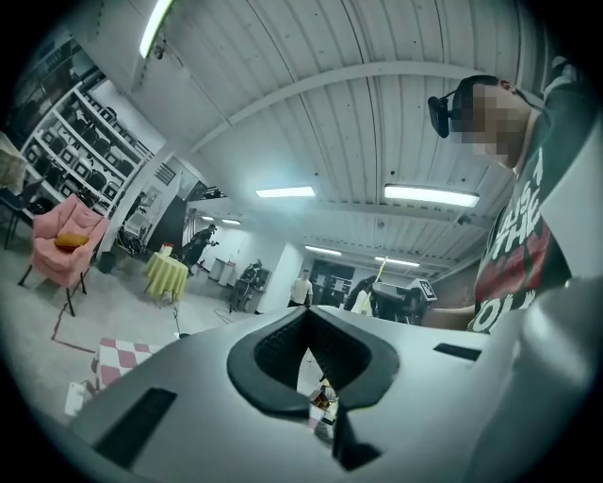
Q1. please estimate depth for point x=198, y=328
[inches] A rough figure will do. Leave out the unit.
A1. 63

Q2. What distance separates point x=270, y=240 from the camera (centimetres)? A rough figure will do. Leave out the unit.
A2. 455

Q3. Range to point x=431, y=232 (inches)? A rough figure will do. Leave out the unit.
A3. 94

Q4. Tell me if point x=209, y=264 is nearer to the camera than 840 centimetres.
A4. yes

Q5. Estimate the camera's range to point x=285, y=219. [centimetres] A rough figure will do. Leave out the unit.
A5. 420

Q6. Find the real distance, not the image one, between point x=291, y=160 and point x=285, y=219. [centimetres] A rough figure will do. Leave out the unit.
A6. 221

